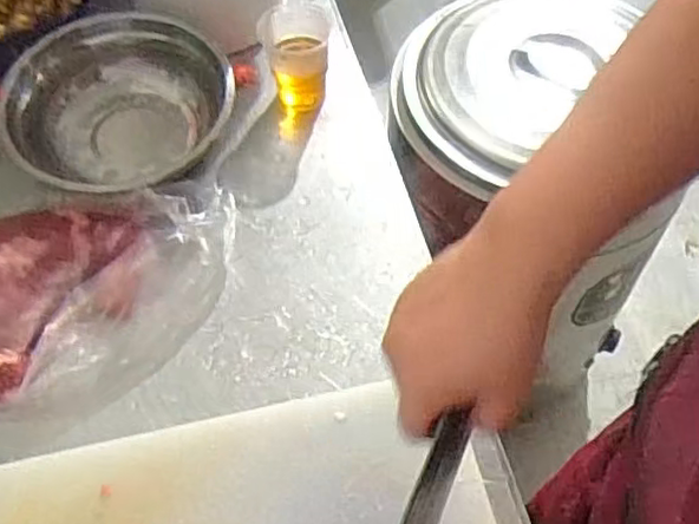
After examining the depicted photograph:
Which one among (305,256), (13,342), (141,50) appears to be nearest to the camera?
(13,342)

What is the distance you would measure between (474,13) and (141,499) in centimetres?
73.6

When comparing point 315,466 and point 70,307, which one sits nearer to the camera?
point 315,466

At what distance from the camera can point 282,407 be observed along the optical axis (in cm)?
53.3

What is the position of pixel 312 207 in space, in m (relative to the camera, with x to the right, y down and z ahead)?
(-0.031, -0.046, 0.649)

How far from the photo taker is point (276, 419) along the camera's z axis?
0.527 m

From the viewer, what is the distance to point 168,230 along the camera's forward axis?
577 millimetres

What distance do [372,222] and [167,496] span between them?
0.267 meters

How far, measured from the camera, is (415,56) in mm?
965

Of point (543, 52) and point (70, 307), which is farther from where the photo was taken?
point (543, 52)

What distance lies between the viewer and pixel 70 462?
520mm

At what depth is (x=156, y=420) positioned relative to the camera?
0.542 meters

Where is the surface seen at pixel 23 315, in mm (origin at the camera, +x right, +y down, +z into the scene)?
(-235, 39, 567)

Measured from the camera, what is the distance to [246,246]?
624 millimetres

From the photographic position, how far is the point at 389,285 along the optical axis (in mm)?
607

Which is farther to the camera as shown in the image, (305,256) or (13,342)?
(305,256)

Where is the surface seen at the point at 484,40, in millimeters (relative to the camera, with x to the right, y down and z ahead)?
(178, -292, 1006)

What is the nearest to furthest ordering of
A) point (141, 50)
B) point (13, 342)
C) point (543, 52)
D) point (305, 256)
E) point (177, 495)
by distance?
point (177, 495)
point (13, 342)
point (305, 256)
point (141, 50)
point (543, 52)

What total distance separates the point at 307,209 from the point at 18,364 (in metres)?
0.248

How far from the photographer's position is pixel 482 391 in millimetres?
387

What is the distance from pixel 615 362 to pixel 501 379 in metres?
1.154

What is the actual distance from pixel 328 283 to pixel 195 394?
0.436 feet

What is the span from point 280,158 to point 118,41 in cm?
17.2
